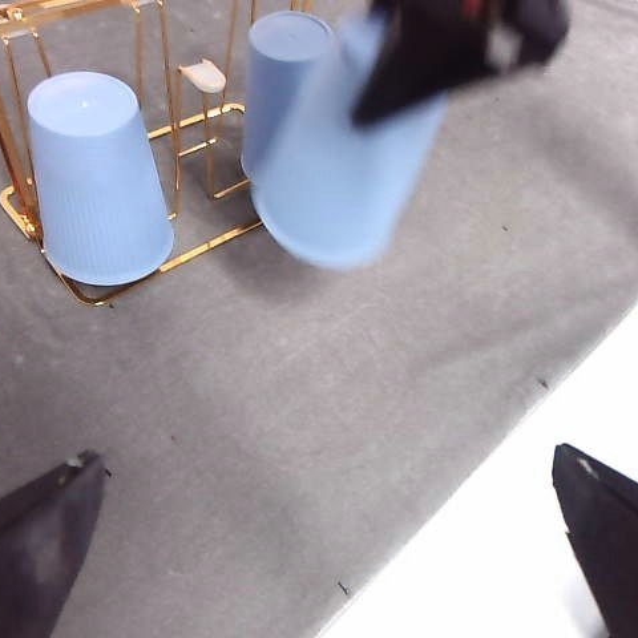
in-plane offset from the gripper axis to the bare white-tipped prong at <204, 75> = 0.077 m to the left; 0.081 m up
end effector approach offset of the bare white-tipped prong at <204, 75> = 0.288 m
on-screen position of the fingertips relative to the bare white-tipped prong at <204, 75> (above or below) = below
